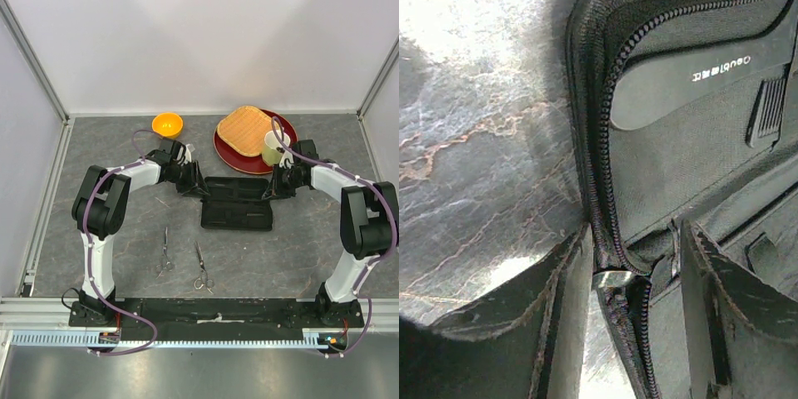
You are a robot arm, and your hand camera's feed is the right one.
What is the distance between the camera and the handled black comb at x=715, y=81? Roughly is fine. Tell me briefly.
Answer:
6 in from the camera.
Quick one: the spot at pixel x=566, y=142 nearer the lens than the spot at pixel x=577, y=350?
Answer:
no
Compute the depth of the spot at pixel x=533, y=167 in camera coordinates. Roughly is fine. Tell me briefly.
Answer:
Depth: 5 in.
